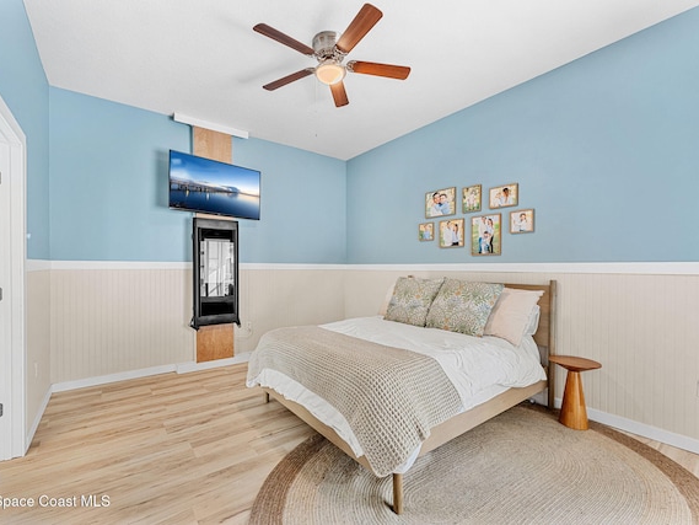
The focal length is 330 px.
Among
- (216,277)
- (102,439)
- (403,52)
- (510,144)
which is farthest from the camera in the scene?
(216,277)

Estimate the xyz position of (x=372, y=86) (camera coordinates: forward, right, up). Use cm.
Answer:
(301, 21, 161)

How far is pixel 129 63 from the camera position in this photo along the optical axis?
102 inches

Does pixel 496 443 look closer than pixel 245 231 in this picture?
Yes

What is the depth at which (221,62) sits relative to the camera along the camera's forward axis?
8.54 feet

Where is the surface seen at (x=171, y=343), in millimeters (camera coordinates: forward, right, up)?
(3515, -1959, -888)

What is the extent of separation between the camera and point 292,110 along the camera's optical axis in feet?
11.2

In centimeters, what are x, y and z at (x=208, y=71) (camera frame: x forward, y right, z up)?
(273, -120, 161)

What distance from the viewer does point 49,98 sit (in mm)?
2882

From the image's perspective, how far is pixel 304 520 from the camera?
150cm

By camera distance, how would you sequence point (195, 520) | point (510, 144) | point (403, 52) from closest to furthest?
point (195, 520)
point (403, 52)
point (510, 144)

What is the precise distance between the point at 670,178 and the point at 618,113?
597 mm

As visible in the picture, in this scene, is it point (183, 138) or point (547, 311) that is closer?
point (547, 311)

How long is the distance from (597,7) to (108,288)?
178 inches

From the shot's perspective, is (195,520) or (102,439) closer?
(195,520)

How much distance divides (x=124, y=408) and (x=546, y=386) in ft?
11.4

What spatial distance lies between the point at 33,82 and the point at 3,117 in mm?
1018

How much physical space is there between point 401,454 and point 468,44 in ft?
9.05

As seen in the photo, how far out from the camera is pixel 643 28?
7.80ft

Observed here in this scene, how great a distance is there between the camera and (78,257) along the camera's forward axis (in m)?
3.02

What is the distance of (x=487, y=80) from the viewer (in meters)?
2.97

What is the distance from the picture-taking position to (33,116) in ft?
7.56

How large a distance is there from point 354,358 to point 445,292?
4.54ft
